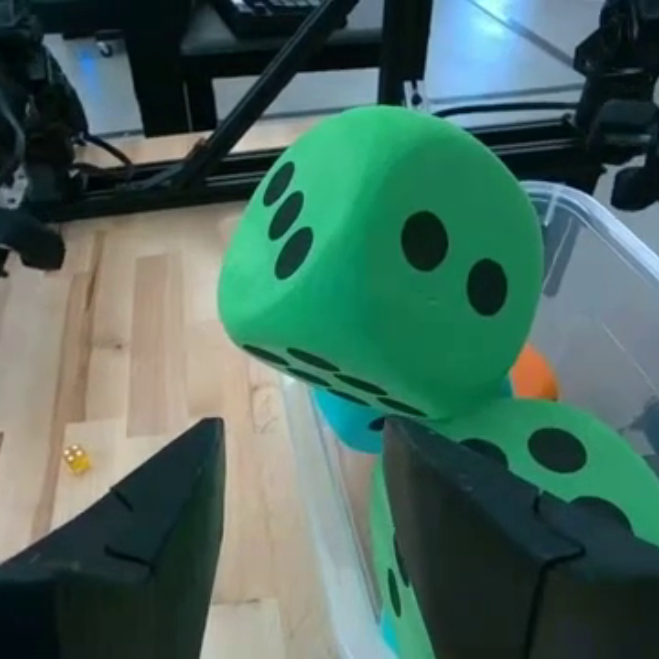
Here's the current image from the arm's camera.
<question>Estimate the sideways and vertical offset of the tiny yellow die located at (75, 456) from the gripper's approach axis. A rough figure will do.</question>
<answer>left by 0.13 m, down by 0.16 m</answer>
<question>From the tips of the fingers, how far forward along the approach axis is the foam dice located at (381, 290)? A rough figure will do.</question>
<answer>about 0.06 m</answer>
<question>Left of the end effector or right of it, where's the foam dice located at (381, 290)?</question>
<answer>right</answer>
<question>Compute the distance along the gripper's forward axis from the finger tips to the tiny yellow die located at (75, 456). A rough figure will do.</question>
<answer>about 0.25 m</answer>
